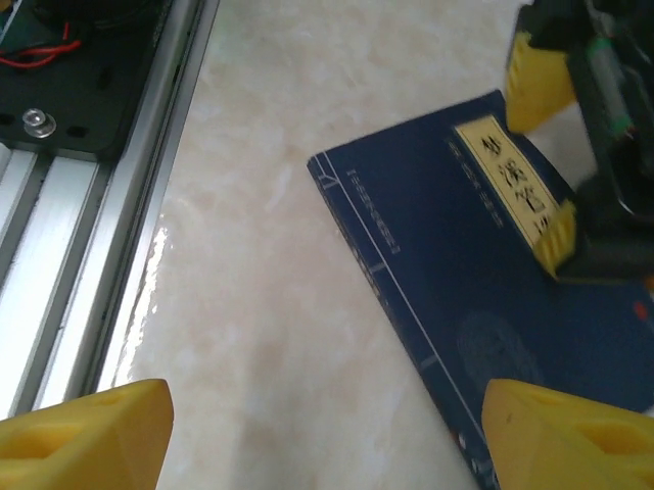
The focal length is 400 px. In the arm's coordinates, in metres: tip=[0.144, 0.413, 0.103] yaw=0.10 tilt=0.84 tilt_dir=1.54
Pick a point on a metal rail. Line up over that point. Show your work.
Metal rail: pixel (92, 235)
Going straight down, the gripper lands at: (299, 405)
Error right in the picture ~ -0.100 m
Error up in the picture ~ 0.075 m
Picture right, in the arm's axes = (cos(yaw), sin(yaw)) = (cos(0.10), sin(0.10)) = (0.995, 0.100)
Picture up, in the arm's axes = (-sin(yaw), cos(yaw)) = (-0.100, 0.995)
Move = error right * picture right + error up * picture up = -0.100 * (0.995, 0.100) + 0.075 * (-0.100, 0.995) = (-0.107, 0.065) m
New position = tip + move = (0.144, 0.413) + (-0.107, 0.065) = (0.037, 0.478) m
Length of the move = sqrt((-0.107)**2 + 0.065**2) = 0.125 m
Already lined up (within 0.02 m)? 0.125 >= 0.02, so no
